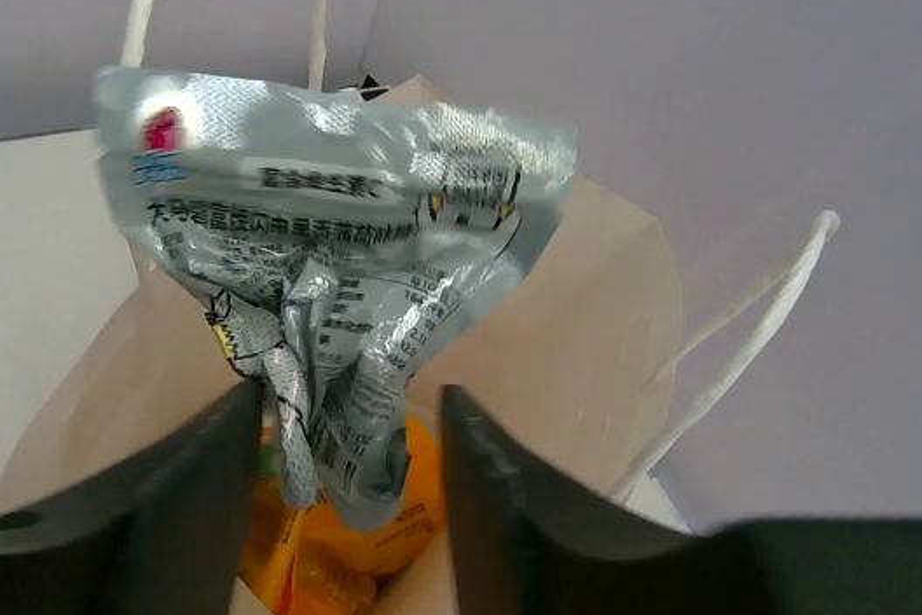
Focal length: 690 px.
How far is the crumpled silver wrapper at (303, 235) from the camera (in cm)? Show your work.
Physical size ≈ 7.6 cm
Edges: (94, 102), (458, 334)
Apparent size = √((458 - 94)² + (334 - 102)²) = 432 px
Distance = focal length × physical size / apparent size = 690 × 7.6 / 432 = 12.1 cm
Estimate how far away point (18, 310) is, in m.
0.453
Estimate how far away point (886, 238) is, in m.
0.350
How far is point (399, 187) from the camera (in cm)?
11.5
